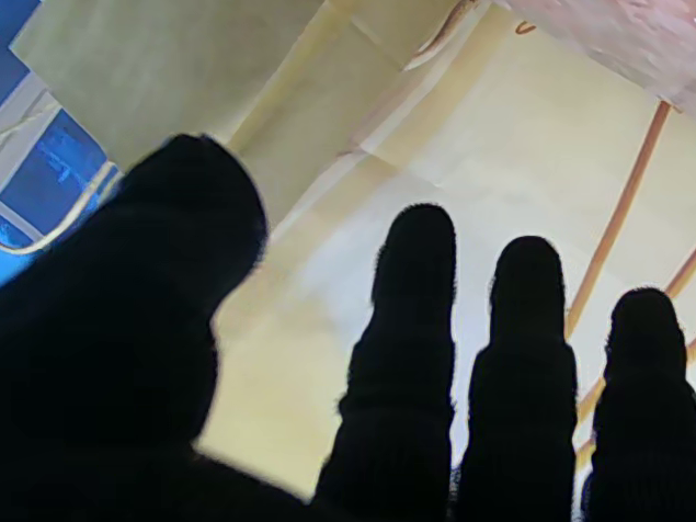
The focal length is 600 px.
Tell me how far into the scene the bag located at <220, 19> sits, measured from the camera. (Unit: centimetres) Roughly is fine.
approx. 41 cm
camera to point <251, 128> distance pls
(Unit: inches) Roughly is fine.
approx. 16 in
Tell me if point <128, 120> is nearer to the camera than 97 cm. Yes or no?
yes
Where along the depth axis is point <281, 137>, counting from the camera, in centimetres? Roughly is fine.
approx. 43 cm
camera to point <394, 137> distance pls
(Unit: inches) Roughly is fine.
approx. 26 in
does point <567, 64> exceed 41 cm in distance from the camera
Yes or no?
yes
